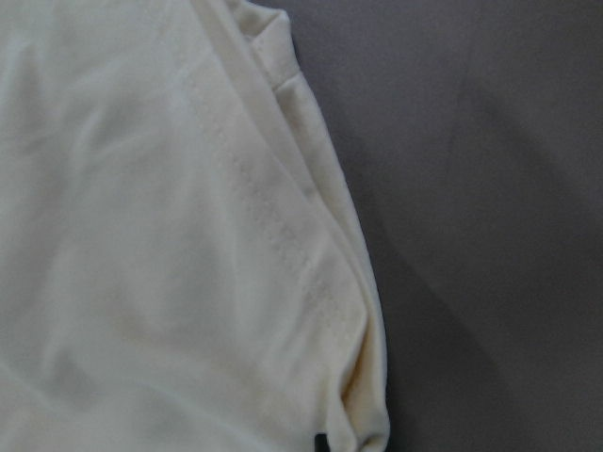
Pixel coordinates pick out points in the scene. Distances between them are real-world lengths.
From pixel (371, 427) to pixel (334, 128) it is 9.9 cm.
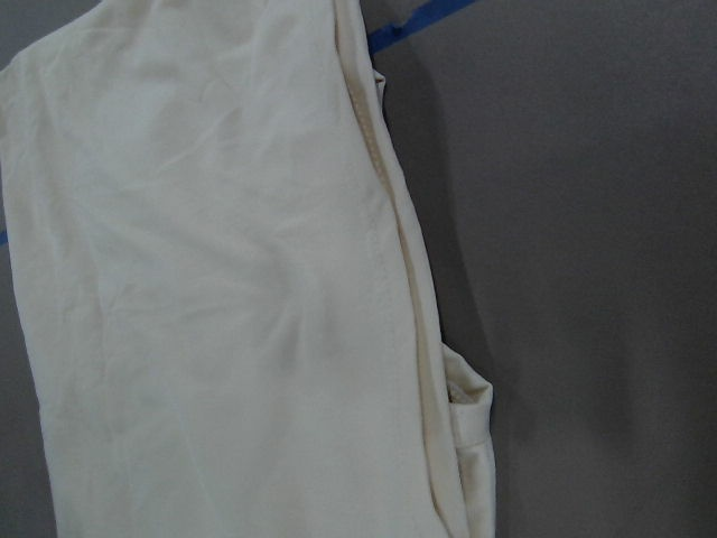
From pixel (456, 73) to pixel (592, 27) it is 5.4 cm.
